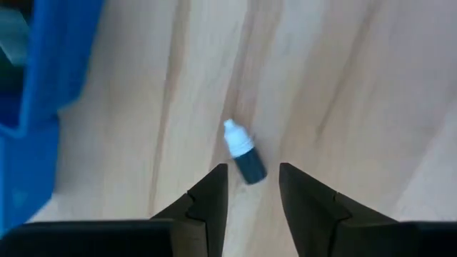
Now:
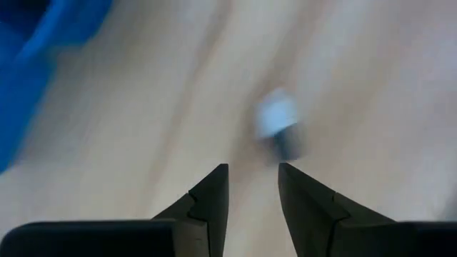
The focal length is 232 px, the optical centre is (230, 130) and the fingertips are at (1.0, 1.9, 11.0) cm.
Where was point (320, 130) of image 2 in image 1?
[291, 144]
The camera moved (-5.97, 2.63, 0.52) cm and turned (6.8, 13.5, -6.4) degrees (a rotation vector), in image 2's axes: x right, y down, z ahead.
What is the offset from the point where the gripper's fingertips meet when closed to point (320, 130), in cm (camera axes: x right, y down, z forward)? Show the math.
In image 1: (291, 144)
Lens distortion: small
Without the rotation = (291, 144) rotated by (-6.8, -13.5, 6.4) degrees = (232, 175)
Shift in x = 232 - 320 = -88 px
Pixels from centre = 232 - 230 = 2 px
Depth = (focal length * move right - pixels from centre * move ahead) / shift = (232 * (-5.97) - 2 * 0.52) / (-88) = (-1385.04 - 1.04) / (-88) = -1386.08 / (-88) = 15.8 cm
Right of the camera = (x - centre x) * depth / focal length = (320 - 230) * 15.8 / 232 = 6.1 cm
Down from the camera = (y - centre y) * depth / focal length = (130 - 130) * 15.8 / 232 = 0.0 cm
Offset = (right, down, depth) - fingertips = (6.1, 0.0, 15.8) - (1.0, 1.9, 11.0) = (5.1, -1.9, 4.8) cm
If I closed now, would that point be between the fingertips? no
